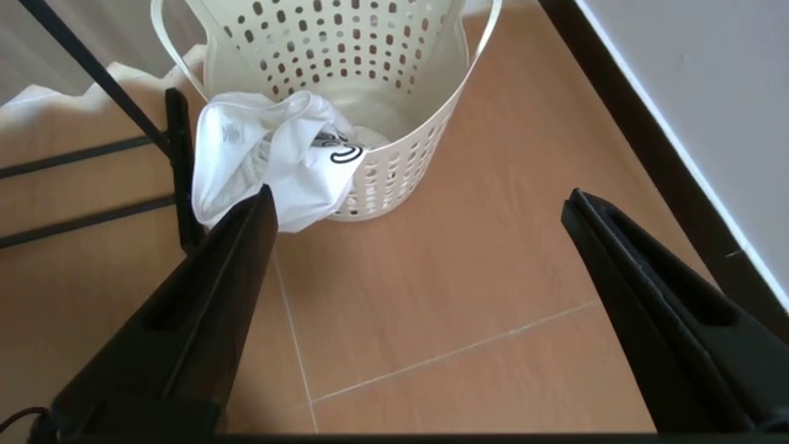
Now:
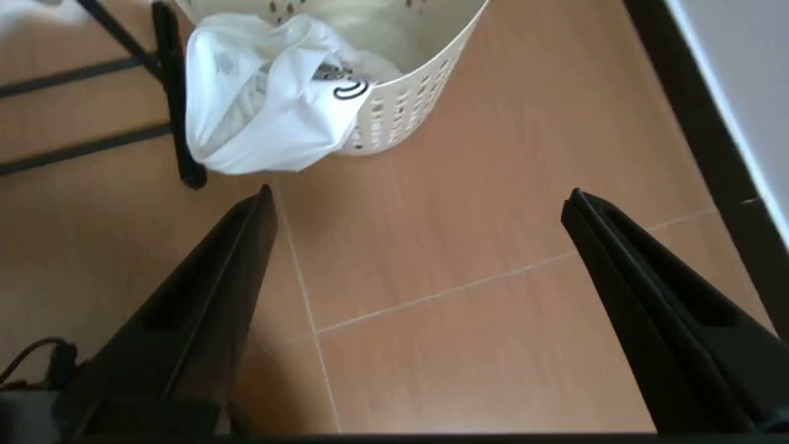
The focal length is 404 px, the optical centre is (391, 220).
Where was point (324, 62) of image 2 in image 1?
[322, 130]
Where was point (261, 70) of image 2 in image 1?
[265, 139]
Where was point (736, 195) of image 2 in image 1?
[719, 249]
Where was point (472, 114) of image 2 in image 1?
[461, 180]
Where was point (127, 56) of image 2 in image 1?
[139, 135]
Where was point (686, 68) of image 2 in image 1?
[654, 135]
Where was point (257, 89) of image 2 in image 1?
[259, 156]
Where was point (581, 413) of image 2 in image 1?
out of view
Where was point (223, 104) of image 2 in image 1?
[228, 170]
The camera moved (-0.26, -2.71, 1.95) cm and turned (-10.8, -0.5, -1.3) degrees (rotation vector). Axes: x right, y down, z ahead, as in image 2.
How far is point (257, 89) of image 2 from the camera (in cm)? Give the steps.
In image 1: (259, 156)
Lens distortion: small
Without the rotation = (259, 156) rotated by (10.8, 0.5, 1.3) degrees = (259, 72)
Disparity in y = 72 − 89 = -17 px
Pixels from centre = 72 − 220 = -148 px
Depth = (focal length × move down − pixels from centre × move ahead) / disparity = (404 × (-2.71) − (-148) × 1.95) / (-17) = (-1094.84 − (-288.6)) / (-17) = -806.24 / (-17) = 47.4 cm
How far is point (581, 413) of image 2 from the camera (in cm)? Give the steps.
In image 1: out of view, so can't triangulate
Depth ≈ 69.9 cm
